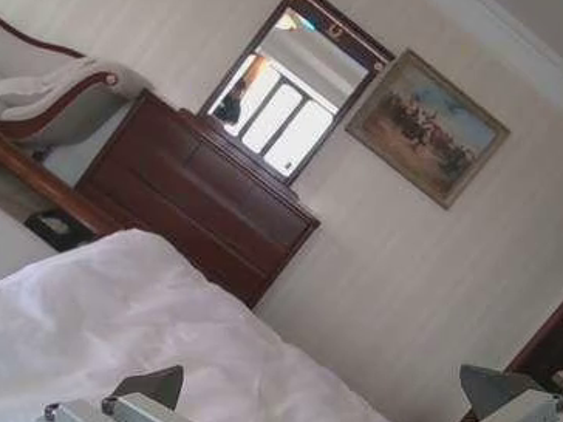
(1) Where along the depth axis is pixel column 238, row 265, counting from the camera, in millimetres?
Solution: Its depth is about 3316 millimetres.
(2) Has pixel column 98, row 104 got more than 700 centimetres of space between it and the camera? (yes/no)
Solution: no
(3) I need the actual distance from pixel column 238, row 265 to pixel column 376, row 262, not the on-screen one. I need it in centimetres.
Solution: roughly 95.0 centimetres
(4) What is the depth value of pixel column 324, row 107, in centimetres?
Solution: Approximately 367.2 centimetres.
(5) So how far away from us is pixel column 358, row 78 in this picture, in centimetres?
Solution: 365.4 centimetres or so.
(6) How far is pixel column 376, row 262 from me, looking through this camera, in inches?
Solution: It's about 149.2 inches away.
